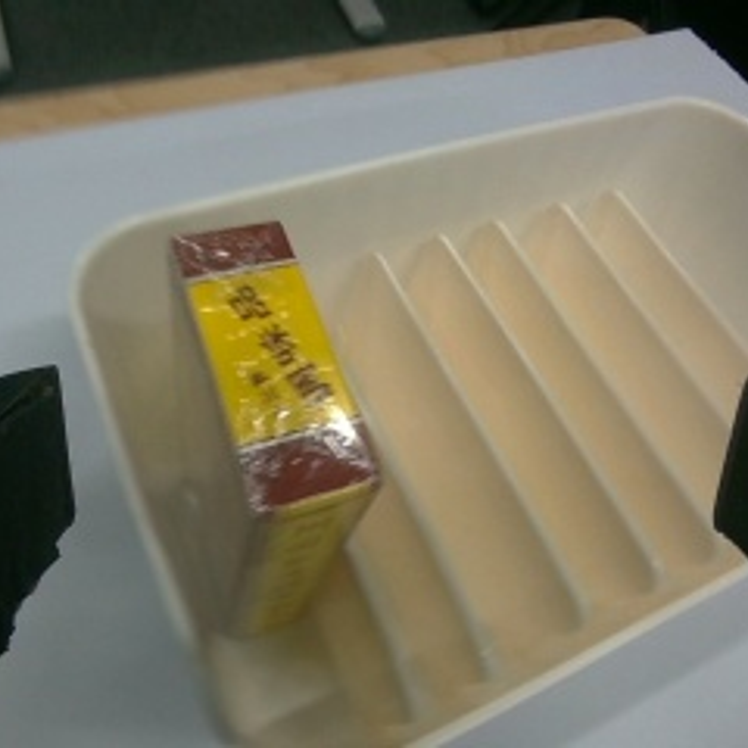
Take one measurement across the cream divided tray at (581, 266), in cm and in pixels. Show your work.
Physical span ~ 15.0 cm
Opposite edges: (467, 142), (619, 643)
Span in the image = sqrt((619 - 467)**2 + (643 - 142)**2) = 524 px
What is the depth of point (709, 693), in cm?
22.5
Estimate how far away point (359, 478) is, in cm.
11.2
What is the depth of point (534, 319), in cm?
22.1
